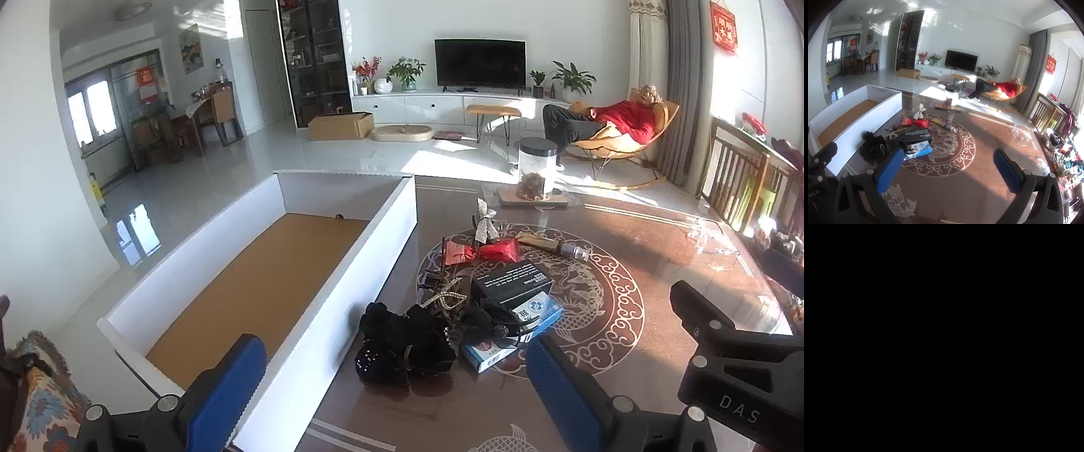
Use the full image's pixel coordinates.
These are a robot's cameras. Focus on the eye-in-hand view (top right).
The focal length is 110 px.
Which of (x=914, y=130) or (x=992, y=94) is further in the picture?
(x=992, y=94)

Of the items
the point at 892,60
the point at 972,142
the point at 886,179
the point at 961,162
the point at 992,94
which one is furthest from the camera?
the point at 892,60

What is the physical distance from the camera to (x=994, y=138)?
0.484 m

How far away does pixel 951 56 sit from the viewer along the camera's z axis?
103.25 inches

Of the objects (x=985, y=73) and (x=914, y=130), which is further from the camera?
(x=985, y=73)

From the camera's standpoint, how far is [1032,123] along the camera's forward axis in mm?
1865

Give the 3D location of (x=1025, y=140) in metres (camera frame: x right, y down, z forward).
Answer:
(0.472, 0.135, 0.502)

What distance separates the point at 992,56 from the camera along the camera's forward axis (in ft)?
7.731

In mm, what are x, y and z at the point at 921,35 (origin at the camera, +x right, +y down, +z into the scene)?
(-812, -2574, 2483)

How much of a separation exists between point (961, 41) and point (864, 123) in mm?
3077

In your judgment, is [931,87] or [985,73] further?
[985,73]

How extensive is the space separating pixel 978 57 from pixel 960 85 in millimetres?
972

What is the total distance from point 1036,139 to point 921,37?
3.600 meters

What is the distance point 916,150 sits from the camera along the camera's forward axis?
328 mm

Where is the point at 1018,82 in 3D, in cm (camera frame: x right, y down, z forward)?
(148.8, -76.5, 179.7)

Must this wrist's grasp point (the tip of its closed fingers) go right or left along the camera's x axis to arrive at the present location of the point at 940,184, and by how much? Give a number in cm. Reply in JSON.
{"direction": "left", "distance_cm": 2.4}

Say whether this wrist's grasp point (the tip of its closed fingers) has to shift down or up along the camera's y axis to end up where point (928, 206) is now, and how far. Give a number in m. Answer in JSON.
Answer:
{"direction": "down", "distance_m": 0.195}

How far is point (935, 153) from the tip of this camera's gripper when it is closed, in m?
0.253

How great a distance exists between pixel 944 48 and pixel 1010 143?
306.0 centimetres

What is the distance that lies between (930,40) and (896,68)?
1.504m

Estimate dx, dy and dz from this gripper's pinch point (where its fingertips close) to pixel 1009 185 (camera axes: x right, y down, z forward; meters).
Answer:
(0.050, 0.019, -0.064)

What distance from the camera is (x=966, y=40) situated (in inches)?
91.47

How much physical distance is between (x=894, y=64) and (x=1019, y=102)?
15.598 ft

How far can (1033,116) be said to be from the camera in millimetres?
1855

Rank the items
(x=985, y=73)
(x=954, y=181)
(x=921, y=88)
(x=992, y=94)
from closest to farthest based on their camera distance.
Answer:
(x=954, y=181) → (x=992, y=94) → (x=921, y=88) → (x=985, y=73)

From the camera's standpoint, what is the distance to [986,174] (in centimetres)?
31.2

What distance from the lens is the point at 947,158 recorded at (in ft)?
1.152
